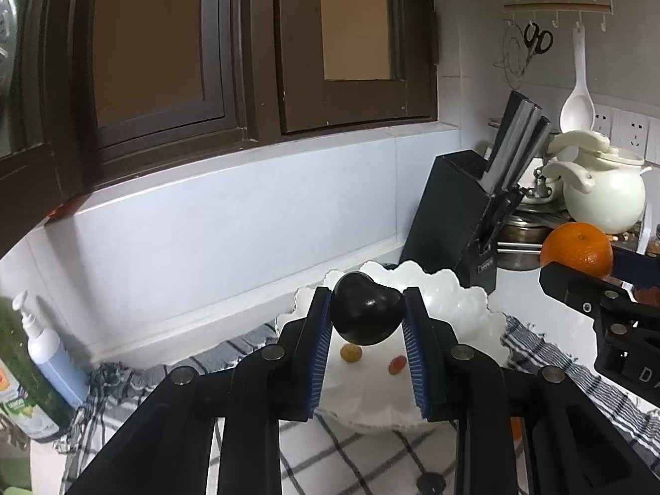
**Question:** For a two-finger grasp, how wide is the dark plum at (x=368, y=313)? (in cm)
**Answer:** 2.8cm.

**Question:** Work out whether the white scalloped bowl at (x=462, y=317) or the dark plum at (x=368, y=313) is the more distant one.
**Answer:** The white scalloped bowl.

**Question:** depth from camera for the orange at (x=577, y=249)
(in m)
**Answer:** 0.135m.

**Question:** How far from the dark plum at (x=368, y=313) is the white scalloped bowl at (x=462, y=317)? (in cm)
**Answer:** 33.7cm.

